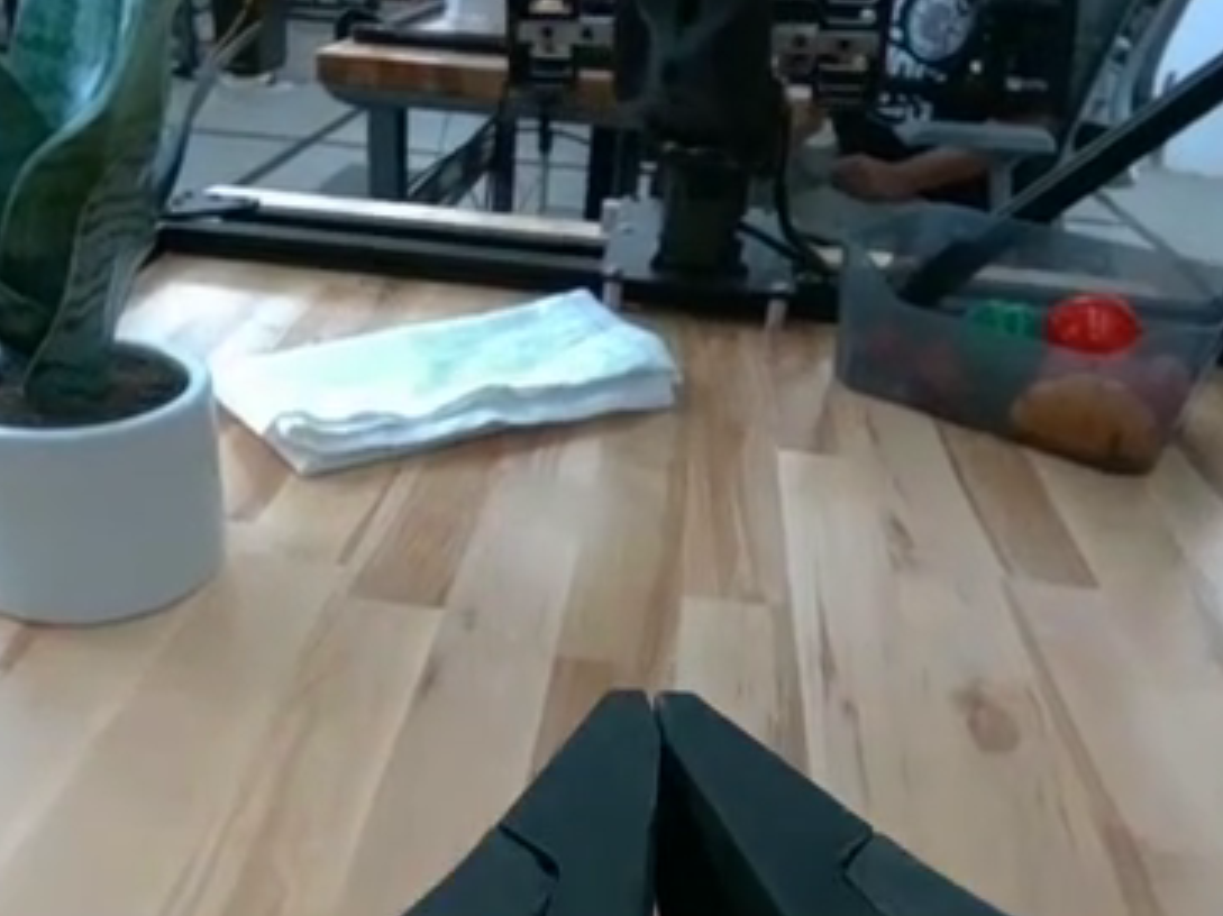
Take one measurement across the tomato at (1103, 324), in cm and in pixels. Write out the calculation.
True size ≈ 4.5 cm
Edges: (1046, 324), (1140, 324)
Size in the image = 1140 - 1046 = 94 px
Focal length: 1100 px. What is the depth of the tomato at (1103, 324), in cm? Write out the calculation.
Depth = focal length · true size / size in the image = 1100 · 4.5 / 94 = 52.7 cm
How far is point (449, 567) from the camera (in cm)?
44.2
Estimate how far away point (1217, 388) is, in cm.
66.5
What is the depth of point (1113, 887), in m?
0.323
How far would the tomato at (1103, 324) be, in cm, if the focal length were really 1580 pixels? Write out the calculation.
Depth = focal length · true size / size in the image = 1580 · 4.5 / 94 = 75.6 cm
